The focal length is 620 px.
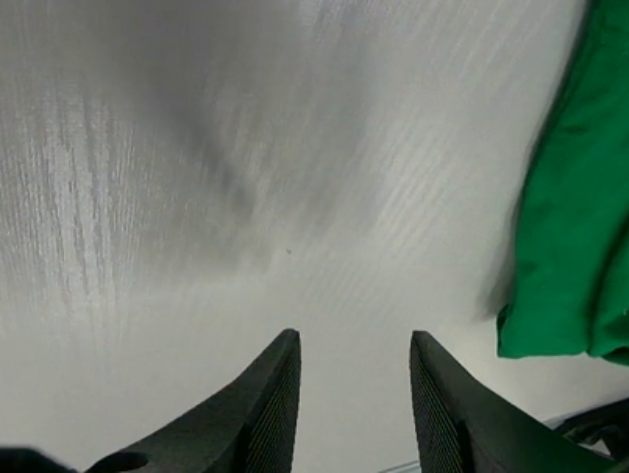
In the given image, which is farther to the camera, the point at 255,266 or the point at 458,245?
the point at 458,245

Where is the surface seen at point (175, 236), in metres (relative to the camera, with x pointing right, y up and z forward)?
(-0.030, 0.000, 0.138)

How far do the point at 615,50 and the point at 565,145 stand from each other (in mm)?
29

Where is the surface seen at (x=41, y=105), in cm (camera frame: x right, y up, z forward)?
(-4.3, 2.0, 10.1)

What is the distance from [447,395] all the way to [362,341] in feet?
0.416

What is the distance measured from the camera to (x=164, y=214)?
131 mm

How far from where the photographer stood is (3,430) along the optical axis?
18.8 cm

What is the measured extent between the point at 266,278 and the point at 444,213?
5.1 cm

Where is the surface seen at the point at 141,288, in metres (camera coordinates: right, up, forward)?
(-0.041, -0.012, 0.150)

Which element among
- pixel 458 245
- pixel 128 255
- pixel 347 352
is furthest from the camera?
pixel 347 352

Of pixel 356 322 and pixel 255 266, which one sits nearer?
pixel 255 266

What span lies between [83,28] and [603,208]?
0.140m

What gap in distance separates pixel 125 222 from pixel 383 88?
0.059 metres

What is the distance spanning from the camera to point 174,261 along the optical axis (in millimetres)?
146

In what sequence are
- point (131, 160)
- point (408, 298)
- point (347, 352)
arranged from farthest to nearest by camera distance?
point (347, 352), point (408, 298), point (131, 160)

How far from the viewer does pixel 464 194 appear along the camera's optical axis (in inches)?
6.38

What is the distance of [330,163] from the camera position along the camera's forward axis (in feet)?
0.441

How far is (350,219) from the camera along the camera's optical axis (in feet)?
0.508

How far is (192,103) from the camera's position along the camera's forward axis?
0.360 ft

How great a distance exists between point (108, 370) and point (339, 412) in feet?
0.445

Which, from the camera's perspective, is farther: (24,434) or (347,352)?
(347,352)

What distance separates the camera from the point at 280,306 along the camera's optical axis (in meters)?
0.181

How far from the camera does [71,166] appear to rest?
0.113m
